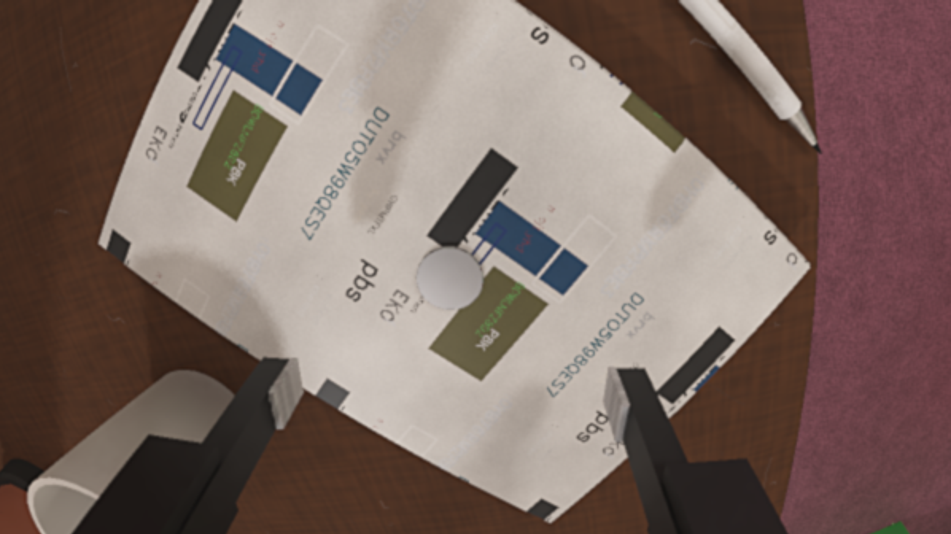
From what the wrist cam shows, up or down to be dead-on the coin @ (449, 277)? Shift up.
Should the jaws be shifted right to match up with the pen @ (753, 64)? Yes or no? yes
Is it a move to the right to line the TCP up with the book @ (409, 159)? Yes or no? no
